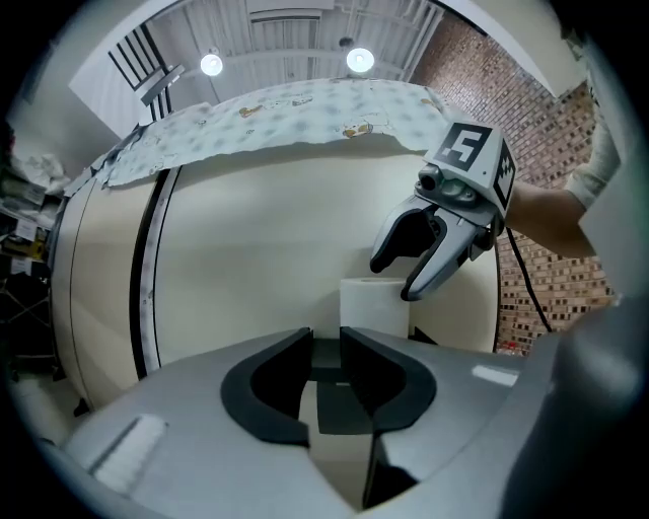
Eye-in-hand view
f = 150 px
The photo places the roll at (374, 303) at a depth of 178 mm.
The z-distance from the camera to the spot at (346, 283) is 190 mm.
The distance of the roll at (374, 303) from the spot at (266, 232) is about 228 mm.
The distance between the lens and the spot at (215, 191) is 315 mm.
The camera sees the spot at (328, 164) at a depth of 293 mm.
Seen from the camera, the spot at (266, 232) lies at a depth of 281 mm.
